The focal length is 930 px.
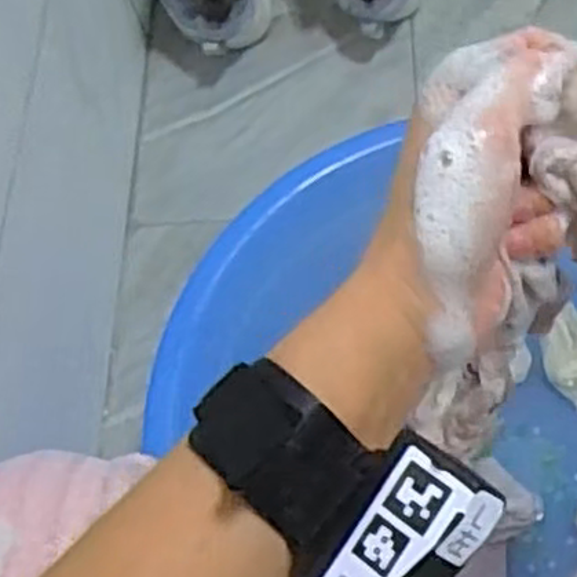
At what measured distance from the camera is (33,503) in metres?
0.338

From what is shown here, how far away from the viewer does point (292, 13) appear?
104.7 cm

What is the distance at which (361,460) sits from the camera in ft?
0.916

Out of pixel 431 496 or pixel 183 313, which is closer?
pixel 431 496

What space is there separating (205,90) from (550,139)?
0.765 metres

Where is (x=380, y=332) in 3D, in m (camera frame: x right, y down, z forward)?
(0.028, 0.013, 0.278)

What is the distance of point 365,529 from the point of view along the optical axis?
0.263 meters

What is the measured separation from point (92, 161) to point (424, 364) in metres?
0.629

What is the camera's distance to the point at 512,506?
2.353 ft

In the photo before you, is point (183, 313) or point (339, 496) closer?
point (339, 496)

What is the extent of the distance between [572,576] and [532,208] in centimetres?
48.9

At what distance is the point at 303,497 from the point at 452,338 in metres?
0.067

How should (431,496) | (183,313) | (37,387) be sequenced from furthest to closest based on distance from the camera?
(37,387) → (183,313) → (431,496)

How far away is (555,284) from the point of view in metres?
0.338

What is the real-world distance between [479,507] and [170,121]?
0.829m

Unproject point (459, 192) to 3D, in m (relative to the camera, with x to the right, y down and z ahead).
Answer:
(0.051, -0.029, 0.271)

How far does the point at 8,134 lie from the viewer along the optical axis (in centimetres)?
67.9

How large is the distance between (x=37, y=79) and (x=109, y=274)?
0.216 meters

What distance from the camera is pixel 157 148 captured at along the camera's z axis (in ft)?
3.292

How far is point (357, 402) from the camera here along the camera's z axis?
28.4 cm

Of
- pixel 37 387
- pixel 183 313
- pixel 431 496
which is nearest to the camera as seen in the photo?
pixel 431 496

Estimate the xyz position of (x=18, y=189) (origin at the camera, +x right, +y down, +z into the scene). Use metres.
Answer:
(-0.194, -0.073, 0.697)
